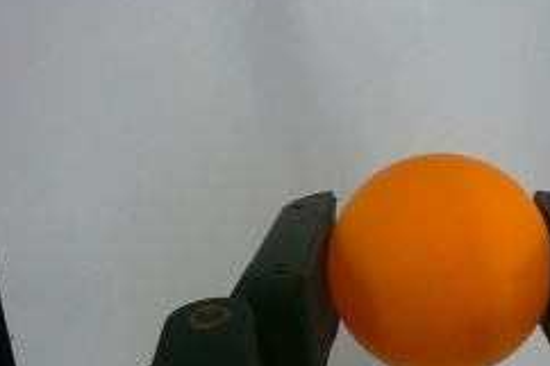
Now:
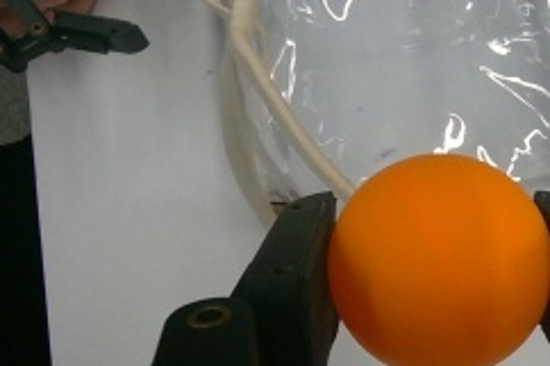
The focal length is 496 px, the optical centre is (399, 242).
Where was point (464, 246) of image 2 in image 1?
moved
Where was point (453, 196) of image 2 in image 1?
moved
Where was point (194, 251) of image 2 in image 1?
[155, 23]
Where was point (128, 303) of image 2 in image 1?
[73, 106]
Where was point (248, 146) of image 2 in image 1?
out of view
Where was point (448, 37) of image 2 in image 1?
out of view
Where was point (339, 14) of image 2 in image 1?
out of view
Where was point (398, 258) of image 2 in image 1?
moved
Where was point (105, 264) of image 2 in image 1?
[37, 60]
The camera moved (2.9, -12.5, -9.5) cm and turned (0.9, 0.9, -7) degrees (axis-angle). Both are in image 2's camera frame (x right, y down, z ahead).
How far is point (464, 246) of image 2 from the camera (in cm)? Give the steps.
In image 1: it moved, so can't triangulate
Depth by eye ≈ 8.7 cm
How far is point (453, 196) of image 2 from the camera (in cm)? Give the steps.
In image 1: it moved, so can't triangulate
Depth by eye ≈ 9.1 cm
